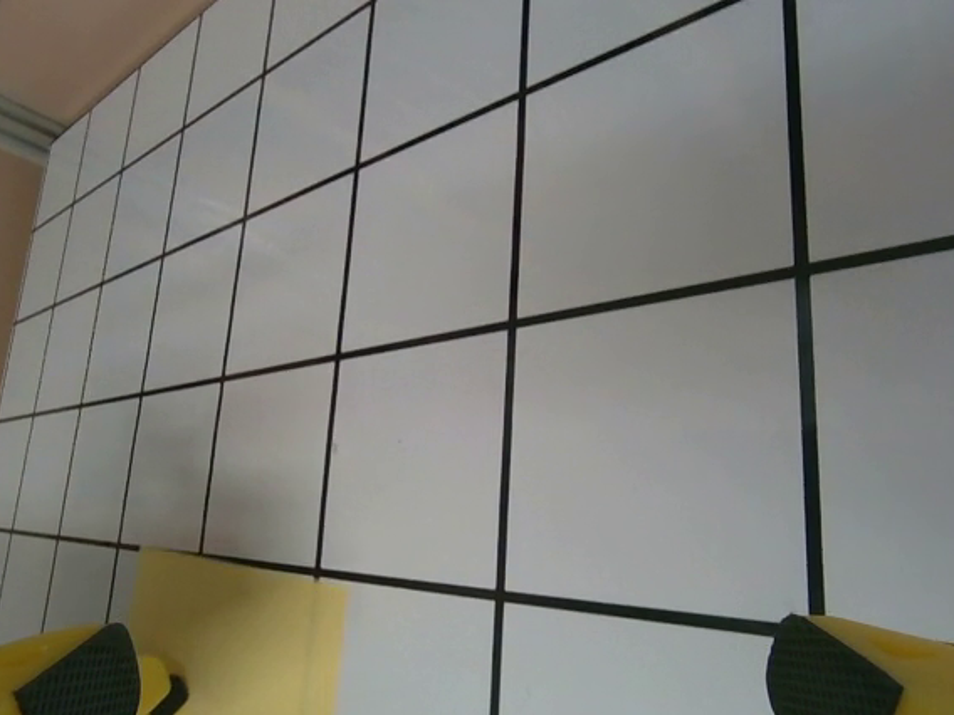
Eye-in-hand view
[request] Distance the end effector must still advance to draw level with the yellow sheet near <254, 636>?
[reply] The yellow sheet near <254, 636> is 167mm ahead.
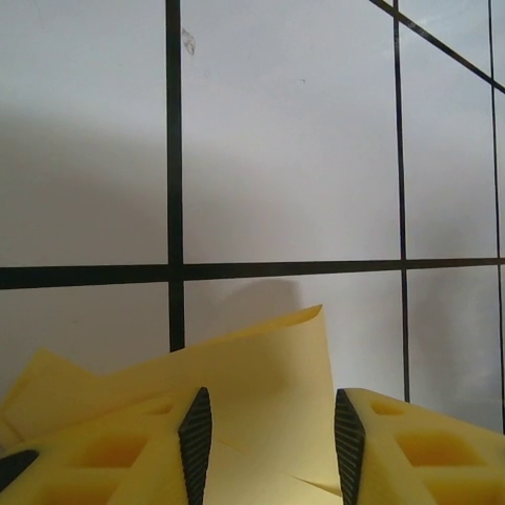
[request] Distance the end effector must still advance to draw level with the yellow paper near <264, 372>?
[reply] The yellow paper near <264, 372> is 18mm ahead.
